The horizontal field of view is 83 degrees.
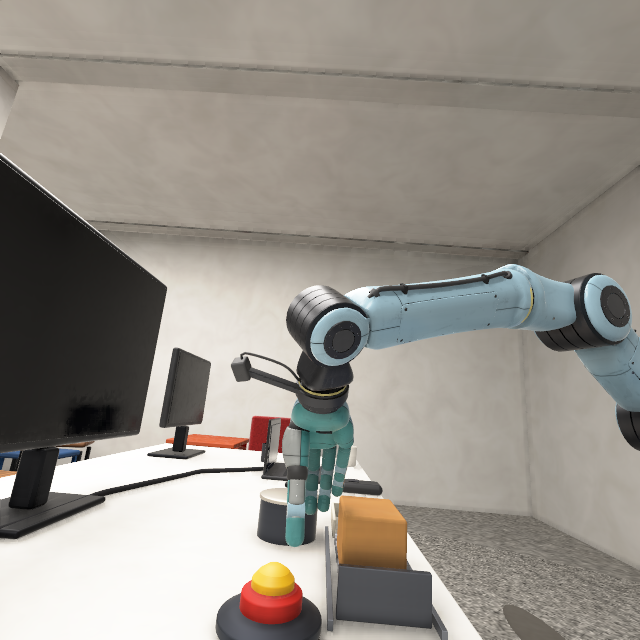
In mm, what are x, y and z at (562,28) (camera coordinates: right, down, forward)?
(1403, -1687, 2087)

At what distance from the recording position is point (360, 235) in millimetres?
4700

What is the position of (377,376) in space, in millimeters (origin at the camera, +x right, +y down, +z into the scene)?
(737, 724, 4621)

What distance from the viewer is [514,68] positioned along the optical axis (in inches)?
92.25

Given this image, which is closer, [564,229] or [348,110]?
[348,110]

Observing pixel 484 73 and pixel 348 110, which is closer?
pixel 484 73

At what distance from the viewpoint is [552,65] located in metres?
2.304

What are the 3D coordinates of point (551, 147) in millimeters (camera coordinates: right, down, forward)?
(1909, -1422, 2974)

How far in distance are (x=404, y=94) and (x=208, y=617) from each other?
298.5 cm

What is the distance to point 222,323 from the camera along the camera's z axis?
4803 mm

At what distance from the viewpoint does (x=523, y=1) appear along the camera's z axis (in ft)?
6.465

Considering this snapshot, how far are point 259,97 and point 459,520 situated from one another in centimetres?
438.4

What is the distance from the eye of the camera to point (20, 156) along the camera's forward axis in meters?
3.653

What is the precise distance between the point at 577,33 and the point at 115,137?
139.96 inches

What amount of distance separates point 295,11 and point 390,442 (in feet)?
13.651

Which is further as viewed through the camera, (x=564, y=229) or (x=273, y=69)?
(x=564, y=229)

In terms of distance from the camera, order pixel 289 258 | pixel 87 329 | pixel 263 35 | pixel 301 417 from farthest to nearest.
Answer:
1. pixel 289 258
2. pixel 263 35
3. pixel 87 329
4. pixel 301 417

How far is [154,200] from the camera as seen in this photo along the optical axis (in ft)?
13.997

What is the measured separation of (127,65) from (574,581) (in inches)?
186.34

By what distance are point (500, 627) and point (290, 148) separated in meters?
3.606

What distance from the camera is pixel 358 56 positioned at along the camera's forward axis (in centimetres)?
234.8

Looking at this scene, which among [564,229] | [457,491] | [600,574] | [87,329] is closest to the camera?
[87,329]

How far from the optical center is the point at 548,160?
312.1cm
